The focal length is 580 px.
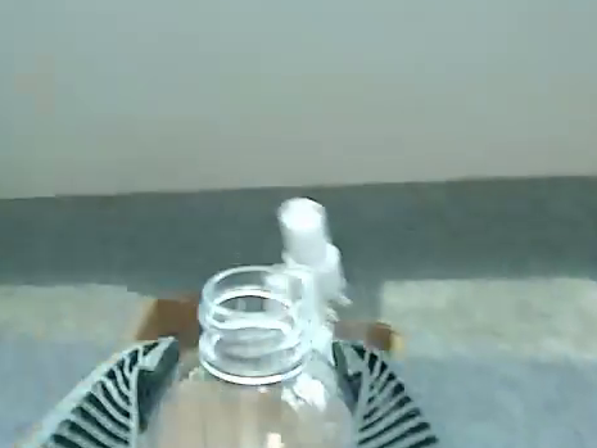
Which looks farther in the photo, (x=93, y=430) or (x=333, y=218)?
(x=333, y=218)

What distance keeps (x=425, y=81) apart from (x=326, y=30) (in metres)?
0.08

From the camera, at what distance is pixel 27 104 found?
456 mm

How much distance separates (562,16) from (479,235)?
155 mm

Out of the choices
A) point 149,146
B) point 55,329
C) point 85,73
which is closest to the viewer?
point 55,329

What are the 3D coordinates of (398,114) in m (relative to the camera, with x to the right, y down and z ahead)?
(0.076, -0.082, 0.443)

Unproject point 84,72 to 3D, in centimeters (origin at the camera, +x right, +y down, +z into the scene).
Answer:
(-16.2, -11.4, 43.5)

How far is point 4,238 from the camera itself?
0.47 meters

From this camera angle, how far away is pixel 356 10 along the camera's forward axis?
398 millimetres

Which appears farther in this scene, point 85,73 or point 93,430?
point 85,73

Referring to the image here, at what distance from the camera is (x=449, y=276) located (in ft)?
1.29

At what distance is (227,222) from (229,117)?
0.272 ft

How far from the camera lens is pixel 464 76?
1.387ft

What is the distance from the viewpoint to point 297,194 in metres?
0.48

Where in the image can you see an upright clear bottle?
[249, 443]

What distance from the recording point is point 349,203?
1.521 feet

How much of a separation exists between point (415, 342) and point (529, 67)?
0.21m

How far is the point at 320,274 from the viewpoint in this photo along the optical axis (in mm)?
239
